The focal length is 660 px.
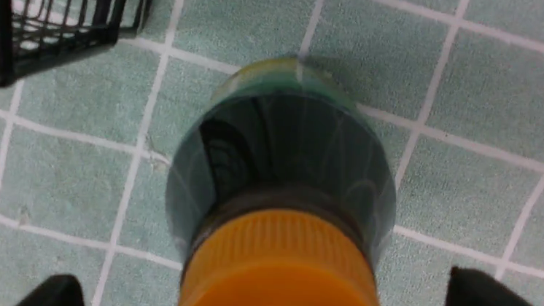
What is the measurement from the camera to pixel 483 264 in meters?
0.261

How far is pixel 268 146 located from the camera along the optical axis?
13.3cm

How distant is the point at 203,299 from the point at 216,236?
0.014 meters

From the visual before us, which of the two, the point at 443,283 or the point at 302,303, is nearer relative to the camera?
the point at 302,303

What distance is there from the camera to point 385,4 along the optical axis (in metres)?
0.240

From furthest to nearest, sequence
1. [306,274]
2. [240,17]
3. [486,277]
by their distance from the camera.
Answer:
[240,17], [486,277], [306,274]

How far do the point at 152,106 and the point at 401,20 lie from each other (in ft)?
0.317

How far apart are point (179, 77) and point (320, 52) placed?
5.3cm

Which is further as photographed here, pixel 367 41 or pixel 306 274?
pixel 367 41

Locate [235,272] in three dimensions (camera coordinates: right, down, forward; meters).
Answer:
(-0.005, 0.016, 0.090)

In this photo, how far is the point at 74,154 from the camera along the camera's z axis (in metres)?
0.251

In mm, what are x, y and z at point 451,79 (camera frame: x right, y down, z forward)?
(65, -27, 245)

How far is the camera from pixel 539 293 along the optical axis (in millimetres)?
263

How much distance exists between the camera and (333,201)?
118 mm

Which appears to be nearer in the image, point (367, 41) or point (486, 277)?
point (486, 277)

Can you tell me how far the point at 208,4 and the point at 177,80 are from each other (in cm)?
3.0

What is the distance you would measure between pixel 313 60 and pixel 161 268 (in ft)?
0.332

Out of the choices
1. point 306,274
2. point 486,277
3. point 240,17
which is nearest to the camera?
point 306,274

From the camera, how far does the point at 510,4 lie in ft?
0.787

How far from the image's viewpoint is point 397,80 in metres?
0.245

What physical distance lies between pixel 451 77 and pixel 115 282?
0.152 m

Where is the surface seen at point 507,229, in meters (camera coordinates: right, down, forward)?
(0.089, 0.029, 0.258)

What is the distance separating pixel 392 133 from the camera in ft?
0.819
